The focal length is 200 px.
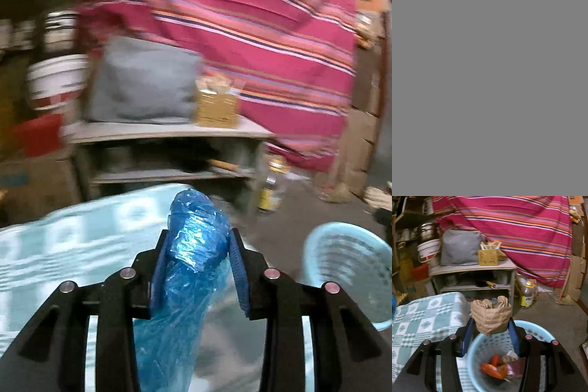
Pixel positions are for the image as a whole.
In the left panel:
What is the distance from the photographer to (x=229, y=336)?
208 millimetres

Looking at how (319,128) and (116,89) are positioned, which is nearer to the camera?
(116,89)

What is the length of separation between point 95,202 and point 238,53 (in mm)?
965

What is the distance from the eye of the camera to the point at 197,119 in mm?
728

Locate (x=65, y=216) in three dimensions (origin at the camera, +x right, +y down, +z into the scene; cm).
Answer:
(-27.1, 4.5, 36.4)

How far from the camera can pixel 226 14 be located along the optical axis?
73.0cm

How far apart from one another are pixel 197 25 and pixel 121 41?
396 millimetres

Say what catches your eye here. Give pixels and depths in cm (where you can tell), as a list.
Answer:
- crumpled blue plastic bag (194, 235): 11.2 cm
- light blue basket (355, 272): 35.4 cm
- checked cloth (16, 266)

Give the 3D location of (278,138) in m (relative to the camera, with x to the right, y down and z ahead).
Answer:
(0.513, -0.350, 1.170)

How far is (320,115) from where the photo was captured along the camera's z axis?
1.125 meters

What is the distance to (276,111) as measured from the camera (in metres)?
1.057

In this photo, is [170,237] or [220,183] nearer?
[170,237]

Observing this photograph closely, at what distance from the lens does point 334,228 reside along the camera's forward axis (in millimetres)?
348

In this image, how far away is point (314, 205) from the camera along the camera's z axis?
50.43 inches

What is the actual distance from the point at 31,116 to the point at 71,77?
258mm

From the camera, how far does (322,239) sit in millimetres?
344

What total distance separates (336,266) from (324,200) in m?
1.138

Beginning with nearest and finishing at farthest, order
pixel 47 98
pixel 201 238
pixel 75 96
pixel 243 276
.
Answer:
pixel 243 276, pixel 201 238, pixel 47 98, pixel 75 96
